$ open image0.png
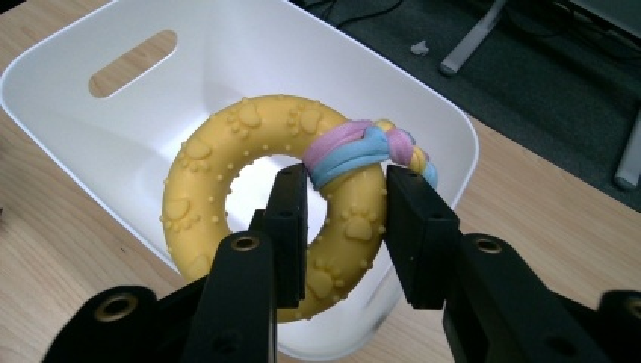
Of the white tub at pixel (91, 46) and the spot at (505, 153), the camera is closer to the white tub at pixel (91, 46).
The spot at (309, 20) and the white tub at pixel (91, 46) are 6.0 in apart.
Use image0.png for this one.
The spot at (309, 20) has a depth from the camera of 9.4 in.
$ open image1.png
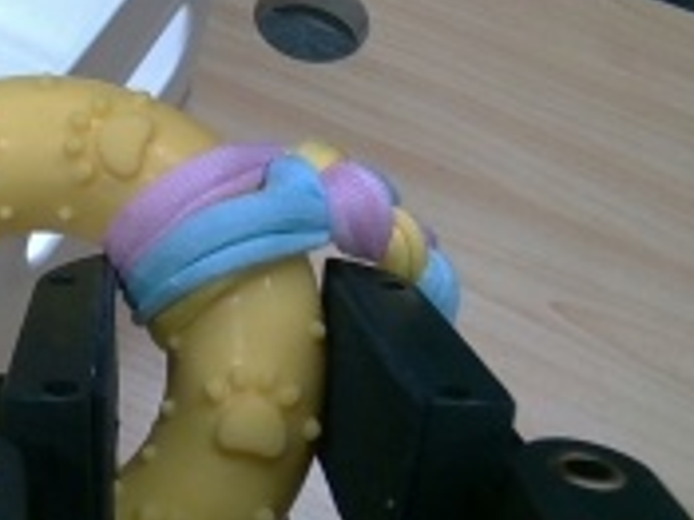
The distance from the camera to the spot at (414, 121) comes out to 14.4 in.
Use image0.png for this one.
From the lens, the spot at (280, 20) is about 10.1 in away.
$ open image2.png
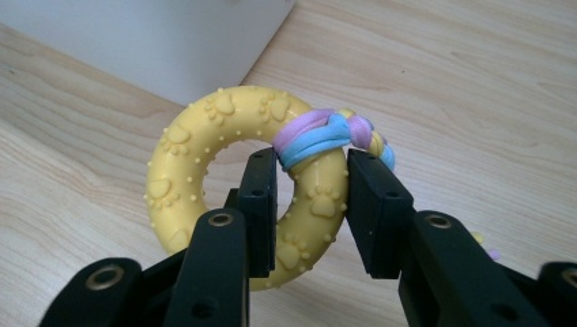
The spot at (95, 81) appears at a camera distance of 9.8 in.
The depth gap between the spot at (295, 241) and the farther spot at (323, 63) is 6.5 in.
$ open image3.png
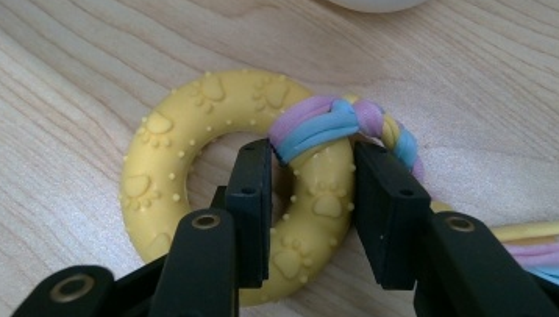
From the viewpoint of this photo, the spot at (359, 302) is 4.1 in away.
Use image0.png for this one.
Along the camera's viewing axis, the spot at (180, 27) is 10.7 in out.
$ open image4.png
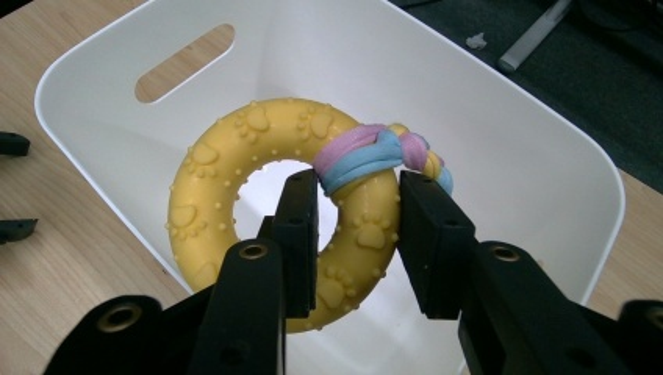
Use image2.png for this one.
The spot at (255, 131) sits 4.1 in from the camera.
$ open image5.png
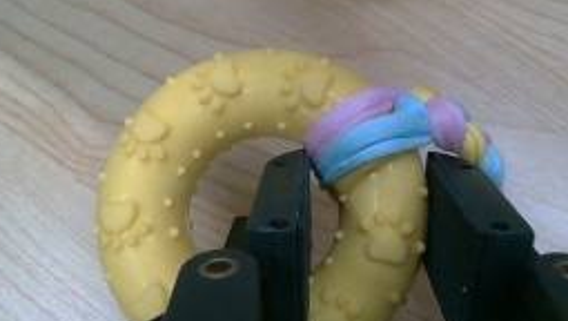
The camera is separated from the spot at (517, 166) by 5.4 in.
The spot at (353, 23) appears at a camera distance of 6.1 in.
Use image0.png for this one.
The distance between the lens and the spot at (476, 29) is 52.9 in.
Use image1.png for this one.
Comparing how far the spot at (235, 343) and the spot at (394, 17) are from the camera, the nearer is the spot at (235, 343).
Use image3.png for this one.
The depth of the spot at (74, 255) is 4.4 in.
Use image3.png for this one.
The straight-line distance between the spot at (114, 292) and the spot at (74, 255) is 2.6 in.
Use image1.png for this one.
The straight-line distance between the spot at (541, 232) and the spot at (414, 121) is 2.6 in.
